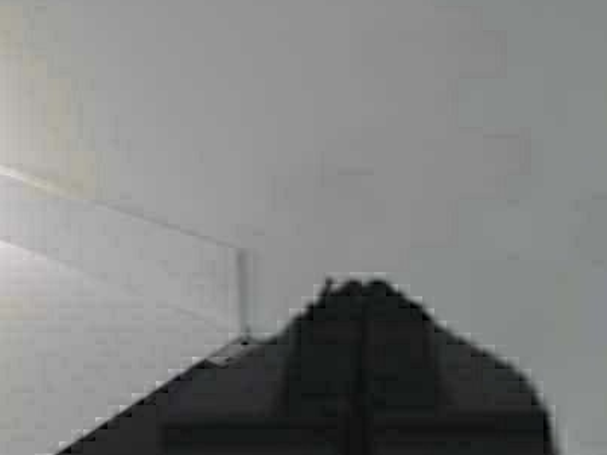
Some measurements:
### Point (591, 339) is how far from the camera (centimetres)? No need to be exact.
That's 79 cm.

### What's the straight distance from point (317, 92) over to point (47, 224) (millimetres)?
It's about 468 mm.

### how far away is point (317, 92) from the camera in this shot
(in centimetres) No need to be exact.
About 88 cm.

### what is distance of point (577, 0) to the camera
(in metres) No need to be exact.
Depth: 0.70 m.

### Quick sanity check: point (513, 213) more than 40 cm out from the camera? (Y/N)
Y

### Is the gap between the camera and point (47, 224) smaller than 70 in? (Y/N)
Y

